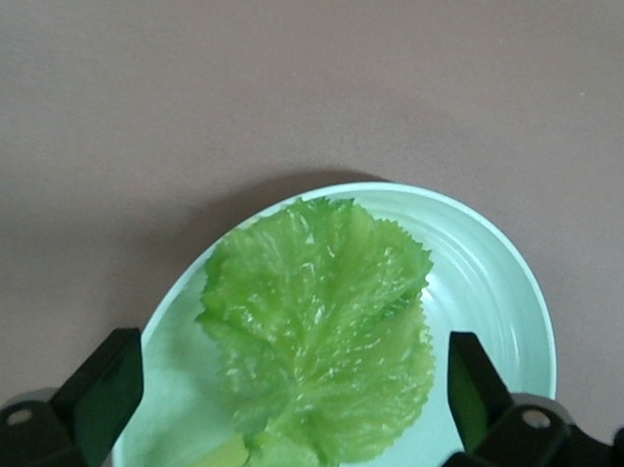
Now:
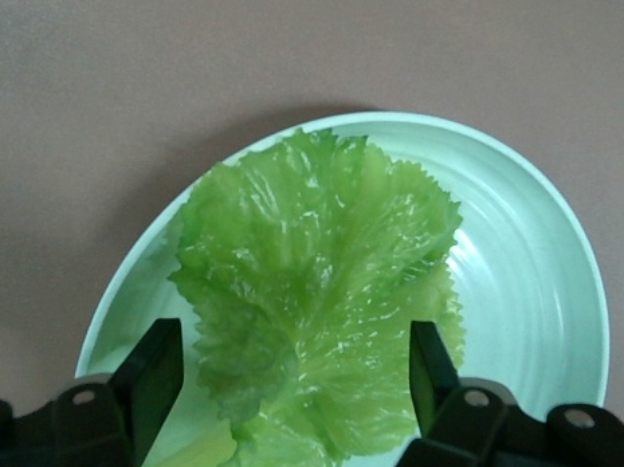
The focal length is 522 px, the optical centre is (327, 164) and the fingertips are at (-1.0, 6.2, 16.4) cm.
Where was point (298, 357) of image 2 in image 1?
[297, 381]
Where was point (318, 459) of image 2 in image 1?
[312, 466]
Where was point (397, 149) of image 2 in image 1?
[378, 207]
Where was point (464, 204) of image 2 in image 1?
[435, 251]
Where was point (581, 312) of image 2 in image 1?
[533, 342]
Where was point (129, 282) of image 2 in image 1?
[164, 322]
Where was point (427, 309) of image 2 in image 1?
[403, 340]
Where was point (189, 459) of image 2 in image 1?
[210, 464]
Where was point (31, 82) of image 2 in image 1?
[76, 155]
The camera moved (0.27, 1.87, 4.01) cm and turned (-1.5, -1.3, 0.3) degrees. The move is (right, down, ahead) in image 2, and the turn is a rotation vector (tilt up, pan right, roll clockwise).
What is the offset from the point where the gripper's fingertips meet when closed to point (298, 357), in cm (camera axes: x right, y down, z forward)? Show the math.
In image 1: (297, 381)
Lens distortion: small, but there's too little parallax to triangulate reliably
Estimated depth ≈ 14.4 cm
Right of the camera = (x - centre x) · depth / focal length = (298 - 327) · 14.4 / 522 = -0.8 cm
Down from the camera = (y - centre y) · depth / focal length = (357 - 164) · 14.4 / 522 = 5.3 cm
Offset = (right, down, depth) - fingertips = (-0.8, 5.3, 14.4) - (-1.0, 6.2, 16.4) = (0.2, -0.9, -2.0) cm
If I closed now, would that point be between the fingertips? maybe
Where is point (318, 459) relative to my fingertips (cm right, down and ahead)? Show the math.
In image 1: (312, 466)
Lens distortion: small, but there's too little parallax to triangulate reliably
Estimated depth ≈ 14.6 cm
Right of the camera ≈ -0.3 cm
Down from the camera ≈ 8.4 cm
Offset = (right, down, depth) - fingertips = (-0.3, 8.4, 14.6) - (-1.0, 6.2, 16.4) = (0.7, 2.2, -1.8) cm
If I closed now, would that point be between the fingertips? no
